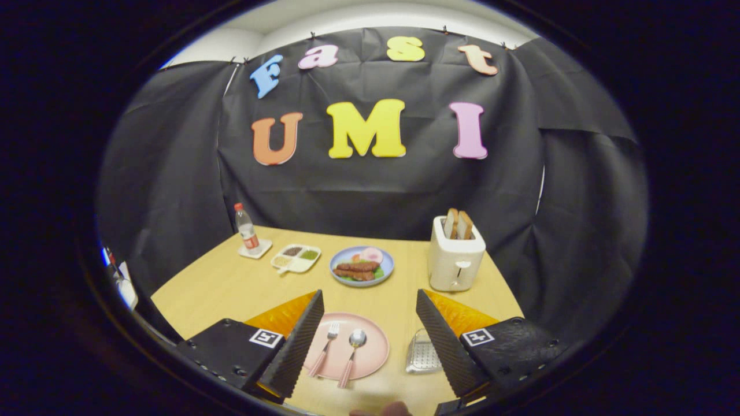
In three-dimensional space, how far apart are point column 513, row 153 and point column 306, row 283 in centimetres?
approximately 103.3 cm
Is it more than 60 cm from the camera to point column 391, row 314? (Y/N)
N
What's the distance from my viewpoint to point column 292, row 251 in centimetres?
approximately 61.8 cm
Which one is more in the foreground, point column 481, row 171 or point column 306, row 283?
point column 306, row 283
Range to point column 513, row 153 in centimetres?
approximately 65.5 cm
